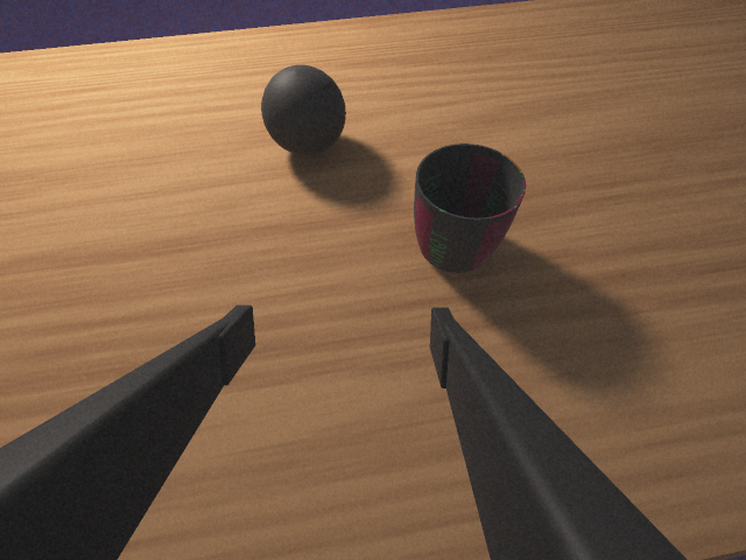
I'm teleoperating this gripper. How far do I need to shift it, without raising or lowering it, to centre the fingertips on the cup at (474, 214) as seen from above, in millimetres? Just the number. 130
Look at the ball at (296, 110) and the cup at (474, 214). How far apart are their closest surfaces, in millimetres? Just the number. 92
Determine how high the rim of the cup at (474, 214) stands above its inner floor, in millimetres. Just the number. 56
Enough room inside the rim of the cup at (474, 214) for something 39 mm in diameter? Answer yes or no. yes
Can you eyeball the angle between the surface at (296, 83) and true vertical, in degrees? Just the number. 70
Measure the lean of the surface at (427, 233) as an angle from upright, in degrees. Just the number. 5
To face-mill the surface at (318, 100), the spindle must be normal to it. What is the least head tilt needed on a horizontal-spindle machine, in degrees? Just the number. 41
